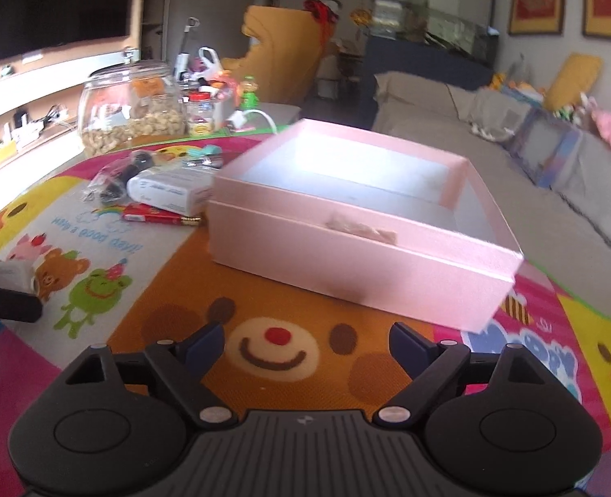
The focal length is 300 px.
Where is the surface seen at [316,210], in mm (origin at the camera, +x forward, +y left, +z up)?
(171, -6, 21)

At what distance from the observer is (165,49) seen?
8.002 ft

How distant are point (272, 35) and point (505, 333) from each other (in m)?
2.01

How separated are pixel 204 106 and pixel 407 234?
2.542 ft

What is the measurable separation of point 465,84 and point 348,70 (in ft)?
7.24

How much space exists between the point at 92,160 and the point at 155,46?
2.93 meters

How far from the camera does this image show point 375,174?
13.29 inches

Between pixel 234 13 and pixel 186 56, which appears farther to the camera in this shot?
pixel 234 13

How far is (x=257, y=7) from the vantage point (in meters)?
1.44

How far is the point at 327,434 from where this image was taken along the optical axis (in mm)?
50

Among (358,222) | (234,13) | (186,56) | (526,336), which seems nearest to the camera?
(358,222)

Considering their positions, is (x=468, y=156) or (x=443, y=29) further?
(x=443, y=29)

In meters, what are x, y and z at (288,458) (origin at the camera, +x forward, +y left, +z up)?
(0.043, 0.003, -0.036)

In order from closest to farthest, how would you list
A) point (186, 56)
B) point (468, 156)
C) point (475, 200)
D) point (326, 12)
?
point (475, 200), point (468, 156), point (326, 12), point (186, 56)

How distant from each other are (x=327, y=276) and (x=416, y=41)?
243.1cm

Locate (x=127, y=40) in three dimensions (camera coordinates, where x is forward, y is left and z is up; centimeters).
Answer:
(185.8, 157.3, 184.8)

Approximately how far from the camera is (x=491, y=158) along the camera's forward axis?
0.93 meters

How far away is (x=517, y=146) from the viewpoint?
104.5cm

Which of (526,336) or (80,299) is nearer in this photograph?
(80,299)

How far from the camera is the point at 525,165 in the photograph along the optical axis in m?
0.95

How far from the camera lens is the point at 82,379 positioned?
0.206 ft

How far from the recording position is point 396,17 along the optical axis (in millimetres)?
1714

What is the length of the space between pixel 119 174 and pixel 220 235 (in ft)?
0.55
